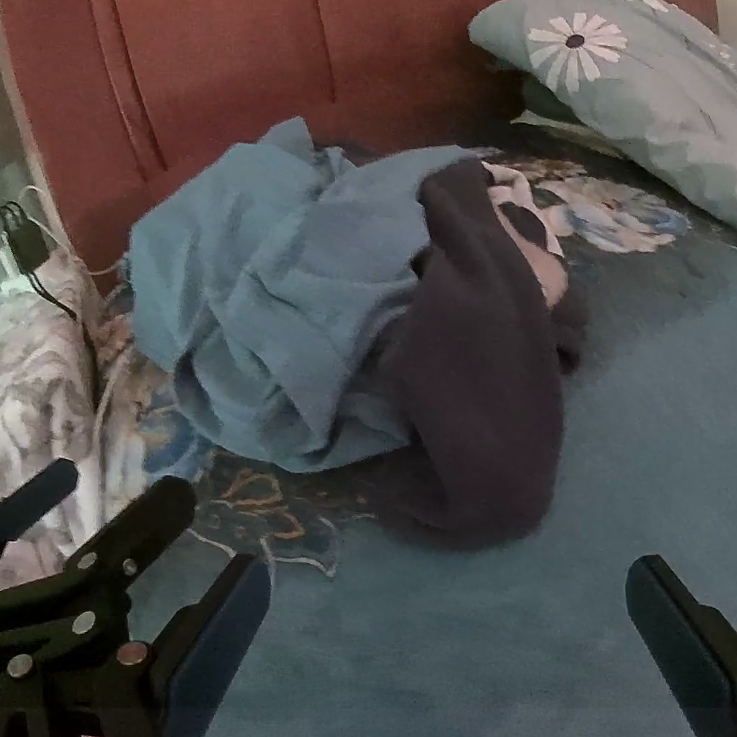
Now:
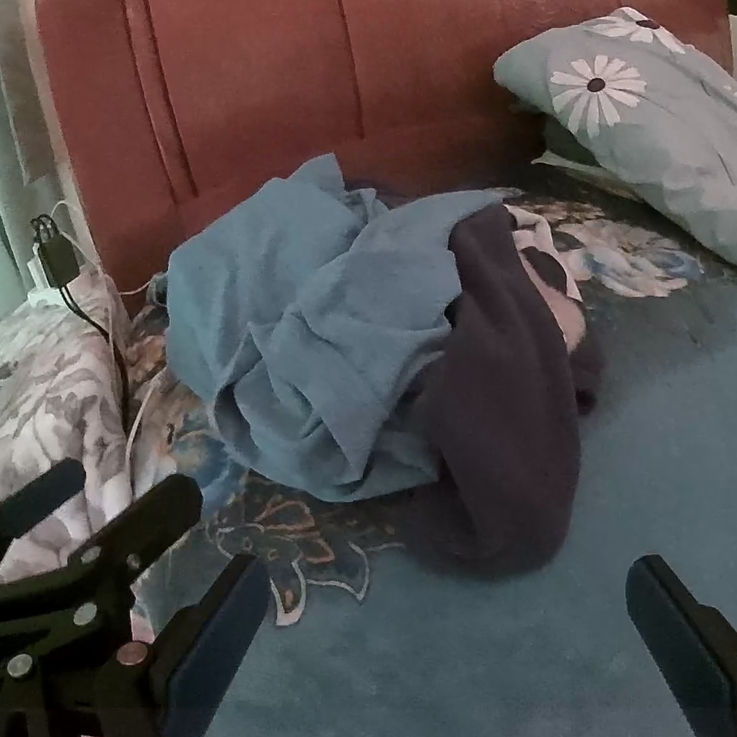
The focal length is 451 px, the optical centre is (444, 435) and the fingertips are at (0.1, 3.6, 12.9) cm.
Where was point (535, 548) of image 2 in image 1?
[515, 518]
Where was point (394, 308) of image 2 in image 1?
[354, 261]
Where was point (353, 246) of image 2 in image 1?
[316, 203]
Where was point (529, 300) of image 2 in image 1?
[506, 254]
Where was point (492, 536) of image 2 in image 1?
[467, 505]
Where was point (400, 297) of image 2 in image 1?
[361, 249]
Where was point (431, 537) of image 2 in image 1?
[403, 507]
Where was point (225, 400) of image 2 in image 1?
[184, 370]
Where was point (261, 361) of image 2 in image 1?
[218, 327]
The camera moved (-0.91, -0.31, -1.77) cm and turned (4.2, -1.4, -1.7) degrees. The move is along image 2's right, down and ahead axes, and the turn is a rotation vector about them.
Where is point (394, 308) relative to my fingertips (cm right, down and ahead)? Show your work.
In image 1: (354, 261)
Lens distortion: too large to triangulate
Estimated depth: about 22.1 cm
Right of the camera: about -2.6 cm
Down from the camera: about -6.4 cm
Offset = (right, down, depth) - fingertips = (-2.6, -6.4, 22.1) - (0.1, 3.6, 12.9) = (-2.7, -10.0, 9.2) cm
Between the fingers? no
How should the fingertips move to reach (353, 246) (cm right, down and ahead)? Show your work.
In image 1: (316, 203)
Lens distortion: too large to triangulate
Estimated depth: about 29.6 cm
Right of the camera: about -6.5 cm
Down from the camera: about -13.4 cm
Offset = (right, down, depth) - fingertips = (-6.5, -13.4, 29.6) - (0.1, 3.6, 12.9) = (-6.6, -17.0, 16.7) cm
Between the fingers? no
